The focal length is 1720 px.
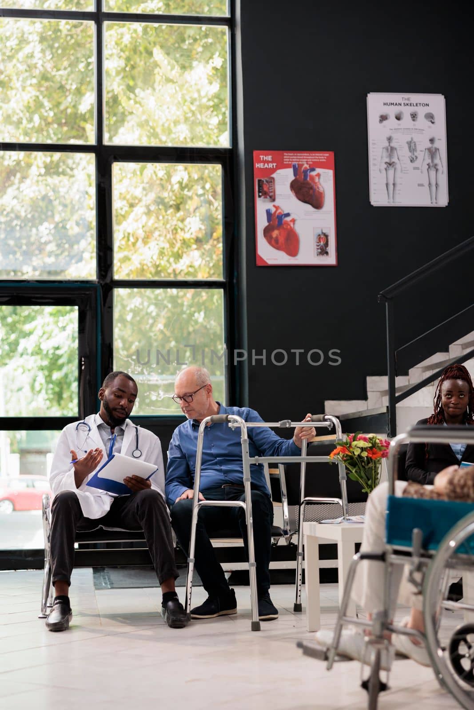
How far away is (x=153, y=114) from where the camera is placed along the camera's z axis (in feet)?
39.5

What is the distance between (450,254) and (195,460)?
275 cm

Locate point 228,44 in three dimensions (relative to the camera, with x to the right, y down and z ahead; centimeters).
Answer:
(-6, -223, 1233)

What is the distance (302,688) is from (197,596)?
3.76 metres

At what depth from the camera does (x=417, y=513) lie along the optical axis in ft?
13.5

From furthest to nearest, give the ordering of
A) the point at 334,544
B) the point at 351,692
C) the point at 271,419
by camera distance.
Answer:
1. the point at 271,419
2. the point at 334,544
3. the point at 351,692

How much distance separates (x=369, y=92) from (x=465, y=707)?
8.61 meters

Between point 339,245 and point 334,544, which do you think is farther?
point 339,245

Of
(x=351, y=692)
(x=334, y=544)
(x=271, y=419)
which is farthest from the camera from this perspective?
(x=271, y=419)

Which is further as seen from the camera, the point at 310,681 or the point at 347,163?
the point at 347,163

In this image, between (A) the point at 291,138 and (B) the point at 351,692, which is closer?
(B) the point at 351,692

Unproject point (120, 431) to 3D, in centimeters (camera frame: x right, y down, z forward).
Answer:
(-56, 37, 825)

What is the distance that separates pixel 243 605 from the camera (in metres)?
8.05

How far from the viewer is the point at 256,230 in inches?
458

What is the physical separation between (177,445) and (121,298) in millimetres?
3893

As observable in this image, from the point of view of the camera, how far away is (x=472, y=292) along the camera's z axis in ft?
39.4

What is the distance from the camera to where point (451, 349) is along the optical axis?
37.8ft

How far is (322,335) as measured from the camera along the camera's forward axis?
11.7m

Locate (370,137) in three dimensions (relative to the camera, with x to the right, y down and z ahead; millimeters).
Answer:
(927, -1513, 11969)

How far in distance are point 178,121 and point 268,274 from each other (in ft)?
4.43

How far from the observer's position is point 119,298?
1177cm

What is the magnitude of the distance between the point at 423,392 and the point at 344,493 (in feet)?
12.3

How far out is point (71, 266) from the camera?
11711 millimetres
